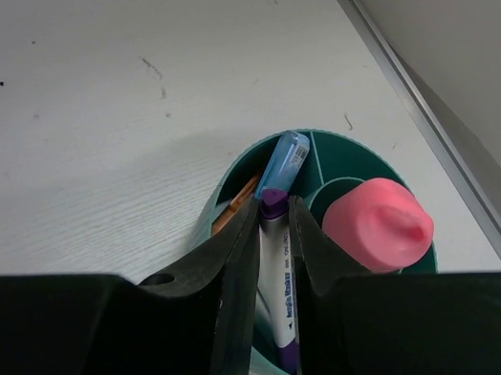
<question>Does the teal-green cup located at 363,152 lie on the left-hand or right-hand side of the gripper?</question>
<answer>right</answer>
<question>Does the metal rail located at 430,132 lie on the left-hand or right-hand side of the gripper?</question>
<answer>right</answer>
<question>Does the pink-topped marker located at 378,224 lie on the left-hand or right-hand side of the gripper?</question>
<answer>right</answer>
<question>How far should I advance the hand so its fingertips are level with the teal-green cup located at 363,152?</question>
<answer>89 mm</answer>
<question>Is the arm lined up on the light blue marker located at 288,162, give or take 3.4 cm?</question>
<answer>no</answer>
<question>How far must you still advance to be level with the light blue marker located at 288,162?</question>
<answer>62 mm</answer>
